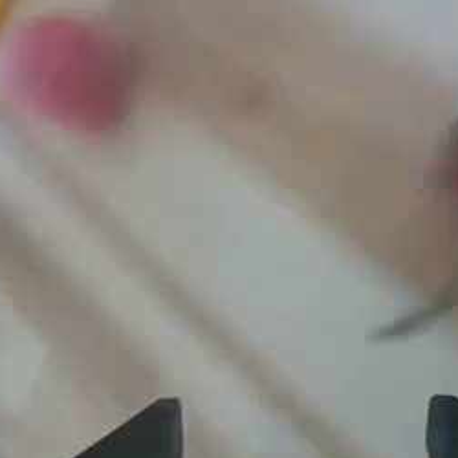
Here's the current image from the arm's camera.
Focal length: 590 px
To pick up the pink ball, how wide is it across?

I'd estimate 3.1 centimeters.

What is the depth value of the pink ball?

About 14.6 centimeters from the camera.

